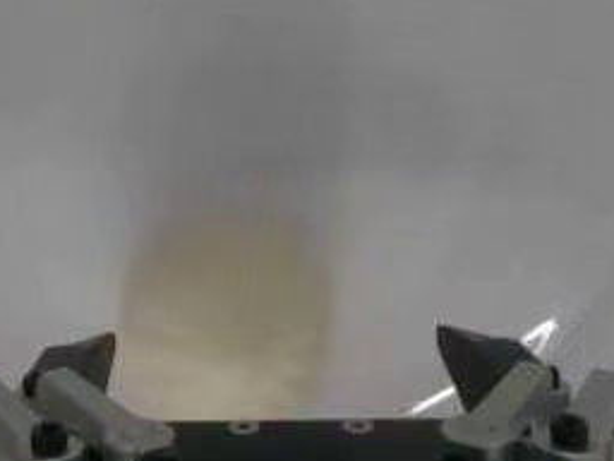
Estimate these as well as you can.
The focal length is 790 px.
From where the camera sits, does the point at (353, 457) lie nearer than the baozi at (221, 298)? yes
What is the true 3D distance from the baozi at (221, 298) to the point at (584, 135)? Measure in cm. 15.7 centimeters
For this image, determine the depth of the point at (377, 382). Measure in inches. 12.9 inches
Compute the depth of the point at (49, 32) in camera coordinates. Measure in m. 0.266 meters
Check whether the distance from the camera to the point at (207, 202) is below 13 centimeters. no
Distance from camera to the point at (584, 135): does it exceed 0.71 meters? no
